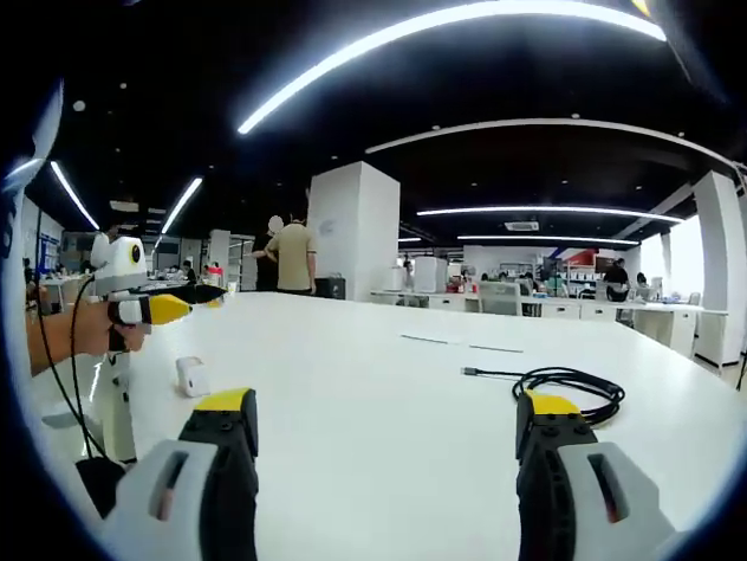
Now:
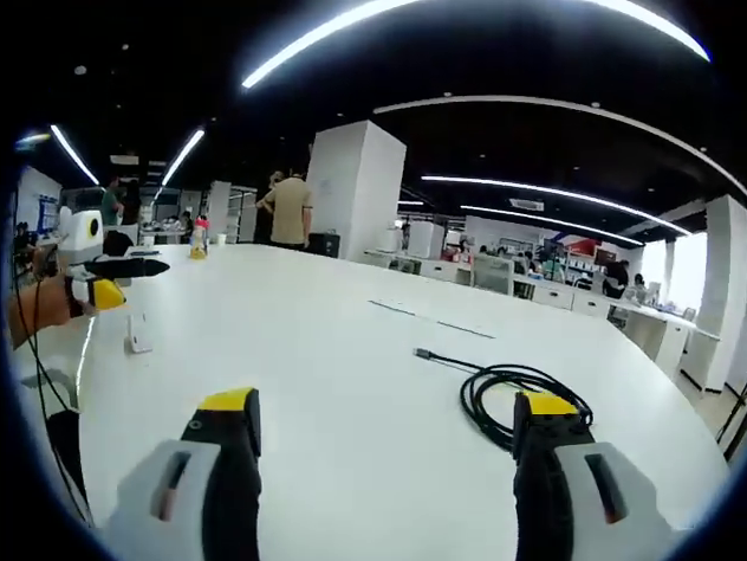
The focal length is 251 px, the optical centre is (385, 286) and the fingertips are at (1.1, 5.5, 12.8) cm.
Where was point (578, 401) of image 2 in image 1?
[616, 389]
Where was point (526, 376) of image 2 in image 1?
[564, 375]
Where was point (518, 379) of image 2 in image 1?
[557, 378]
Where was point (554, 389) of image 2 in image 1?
[593, 382]
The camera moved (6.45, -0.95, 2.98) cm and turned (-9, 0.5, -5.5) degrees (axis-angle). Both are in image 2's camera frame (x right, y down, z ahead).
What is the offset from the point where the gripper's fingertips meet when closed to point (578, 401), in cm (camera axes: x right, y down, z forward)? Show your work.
In image 1: (616, 389)
Lens distortion: too large to triangulate
Depth: about 20.7 cm
Right of the camera: about 22.9 cm
Down from the camera: about 13.6 cm
From the fingertips = (right, down, depth) - fingertips = (22.9, 13.6, 20.7) - (1.1, 5.5, 12.8) = (21.8, 8.1, 7.9) cm
Would closing now pinch that exact spot? no
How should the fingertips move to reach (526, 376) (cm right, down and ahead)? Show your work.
In image 1: (564, 375)
Lens distortion: too large to triangulate
Depth: about 27.5 cm
Right of the camera: about 18.5 cm
Down from the camera: about 11.8 cm
From the fingertips = (right, down, depth) - fingertips = (18.5, 11.8, 27.5) - (1.1, 5.5, 12.8) = (17.4, 6.3, 14.7) cm
Would closing now pinch that exact spot? no
